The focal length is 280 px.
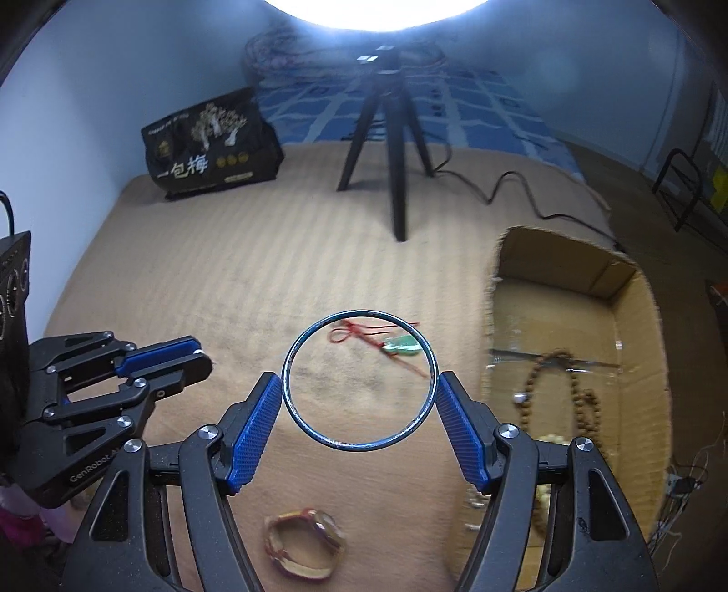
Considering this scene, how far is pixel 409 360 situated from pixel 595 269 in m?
0.203

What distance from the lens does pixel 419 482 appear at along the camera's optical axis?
16.9 cm

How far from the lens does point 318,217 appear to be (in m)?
0.323

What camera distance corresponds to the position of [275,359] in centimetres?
23.2

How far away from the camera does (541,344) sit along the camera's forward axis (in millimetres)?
201

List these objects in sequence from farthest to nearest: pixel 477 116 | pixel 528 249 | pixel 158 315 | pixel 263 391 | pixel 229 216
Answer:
pixel 477 116
pixel 229 216
pixel 158 315
pixel 528 249
pixel 263 391

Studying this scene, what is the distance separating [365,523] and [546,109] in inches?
69.04

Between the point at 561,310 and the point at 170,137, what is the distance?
57.3cm

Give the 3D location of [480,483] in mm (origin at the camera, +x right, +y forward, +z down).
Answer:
(34, 61, 51)

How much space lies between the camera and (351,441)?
0.624 ft

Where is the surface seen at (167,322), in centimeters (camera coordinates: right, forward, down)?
(-21.8, 26.6, 2.3)

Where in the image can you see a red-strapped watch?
[303, 544]

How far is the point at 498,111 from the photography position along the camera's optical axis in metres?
0.525

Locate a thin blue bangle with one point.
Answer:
(291, 355)

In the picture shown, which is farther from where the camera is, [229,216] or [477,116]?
[477,116]

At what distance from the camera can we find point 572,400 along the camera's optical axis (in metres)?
0.173

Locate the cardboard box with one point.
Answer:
[637, 319]

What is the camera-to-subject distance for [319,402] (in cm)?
20.9

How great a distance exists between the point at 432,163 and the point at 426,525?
39.6 centimetres

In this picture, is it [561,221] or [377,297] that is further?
[561,221]
